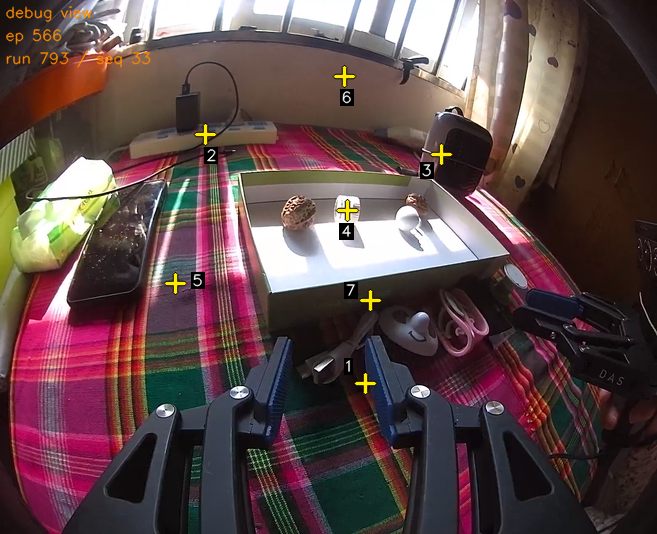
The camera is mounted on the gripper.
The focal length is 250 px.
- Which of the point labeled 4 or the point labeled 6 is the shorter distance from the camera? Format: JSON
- {"value": "point labeled 4"}
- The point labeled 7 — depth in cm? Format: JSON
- {"value_cm": 16.2}
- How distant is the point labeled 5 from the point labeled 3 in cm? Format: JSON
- {"value_cm": 36.8}
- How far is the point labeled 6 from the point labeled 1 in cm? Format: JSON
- {"value_cm": 59.1}
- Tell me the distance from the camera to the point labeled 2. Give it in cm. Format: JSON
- {"value_cm": 31.8}
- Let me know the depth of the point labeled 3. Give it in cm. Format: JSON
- {"value_cm": 31.4}
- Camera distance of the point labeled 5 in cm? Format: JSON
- {"value_cm": 15.7}
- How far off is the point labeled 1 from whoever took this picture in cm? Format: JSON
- {"value_cm": 13.9}
